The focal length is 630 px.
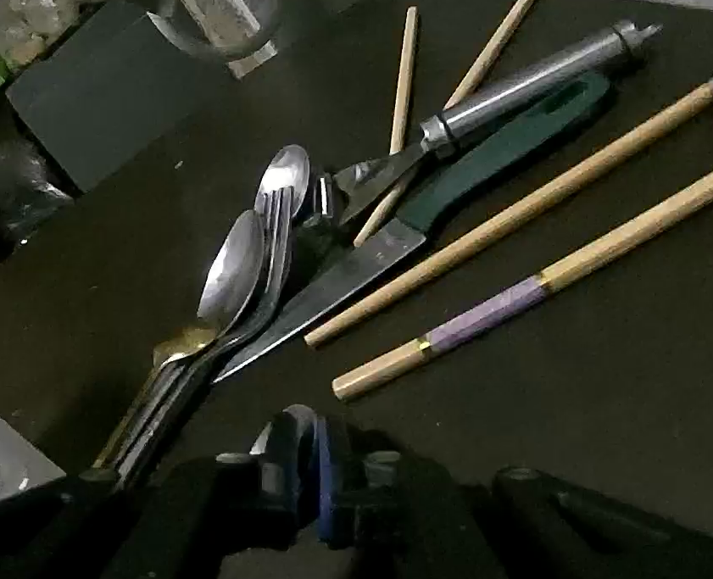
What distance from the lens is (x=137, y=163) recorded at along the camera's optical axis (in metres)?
0.523

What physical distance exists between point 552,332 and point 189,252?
0.218m

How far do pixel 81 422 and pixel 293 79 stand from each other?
0.317 metres

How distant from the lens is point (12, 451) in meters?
0.189

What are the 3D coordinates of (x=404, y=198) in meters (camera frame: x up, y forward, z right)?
(0.037, 0.254, 0.020)

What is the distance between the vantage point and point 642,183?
0.618 feet

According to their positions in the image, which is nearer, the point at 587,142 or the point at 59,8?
the point at 587,142

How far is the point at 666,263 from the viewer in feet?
0.528

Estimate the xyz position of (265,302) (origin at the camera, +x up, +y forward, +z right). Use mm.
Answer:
(-5, 236, -34)

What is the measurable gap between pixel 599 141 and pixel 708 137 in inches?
1.67

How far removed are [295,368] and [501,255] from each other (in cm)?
7.8

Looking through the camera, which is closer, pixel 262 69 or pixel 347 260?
pixel 347 260

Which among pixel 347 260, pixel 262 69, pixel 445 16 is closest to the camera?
pixel 347 260

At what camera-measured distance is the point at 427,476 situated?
0.094m

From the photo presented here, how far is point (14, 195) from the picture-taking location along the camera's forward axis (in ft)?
5.252

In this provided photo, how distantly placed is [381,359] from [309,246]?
0.252ft

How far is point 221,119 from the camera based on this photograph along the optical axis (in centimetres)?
48.6

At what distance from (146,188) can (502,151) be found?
12.29 inches

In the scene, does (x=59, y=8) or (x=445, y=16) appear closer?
(x=445, y=16)

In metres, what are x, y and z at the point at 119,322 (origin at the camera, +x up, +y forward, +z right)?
(-0.017, 0.310, -0.122)

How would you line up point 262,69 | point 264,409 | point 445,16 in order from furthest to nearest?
point 262,69 → point 445,16 → point 264,409

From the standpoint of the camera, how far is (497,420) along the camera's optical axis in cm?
15.5

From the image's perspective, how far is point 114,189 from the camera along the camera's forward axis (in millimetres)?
502
